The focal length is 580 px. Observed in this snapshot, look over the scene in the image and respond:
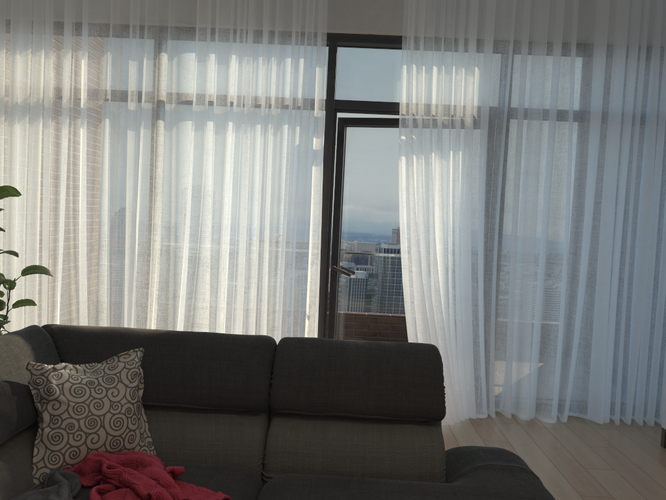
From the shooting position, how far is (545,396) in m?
3.71

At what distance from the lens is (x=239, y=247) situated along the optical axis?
3.75 m

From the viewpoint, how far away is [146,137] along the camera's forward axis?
147 inches

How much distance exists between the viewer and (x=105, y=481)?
1.71 meters

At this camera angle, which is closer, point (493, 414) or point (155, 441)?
point (155, 441)

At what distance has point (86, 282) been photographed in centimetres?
378

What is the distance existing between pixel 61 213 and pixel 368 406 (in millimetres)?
2635

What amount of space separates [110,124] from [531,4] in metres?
2.81

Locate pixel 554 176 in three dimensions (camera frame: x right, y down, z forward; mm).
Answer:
(1440, -480, 3751)

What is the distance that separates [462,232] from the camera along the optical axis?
3.68 metres

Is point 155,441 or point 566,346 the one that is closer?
point 155,441

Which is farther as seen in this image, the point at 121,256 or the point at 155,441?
the point at 121,256

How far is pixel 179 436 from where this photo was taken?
2.06 metres

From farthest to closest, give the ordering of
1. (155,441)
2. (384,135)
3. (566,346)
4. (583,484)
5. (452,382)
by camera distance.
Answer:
(384,135), (566,346), (452,382), (583,484), (155,441)

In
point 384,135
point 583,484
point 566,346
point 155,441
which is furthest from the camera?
point 384,135

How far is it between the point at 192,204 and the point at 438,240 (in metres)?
1.60

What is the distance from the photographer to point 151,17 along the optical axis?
3.68 m

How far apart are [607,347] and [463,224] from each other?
1236 mm

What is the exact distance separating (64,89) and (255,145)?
4.12 ft

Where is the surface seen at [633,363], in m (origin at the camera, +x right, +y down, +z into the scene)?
(1.93, 0.73, 3.71)

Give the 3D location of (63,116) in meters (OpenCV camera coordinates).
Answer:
(-1.73, -0.85, 3.70)

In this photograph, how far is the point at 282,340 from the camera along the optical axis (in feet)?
7.47

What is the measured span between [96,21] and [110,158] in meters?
0.87
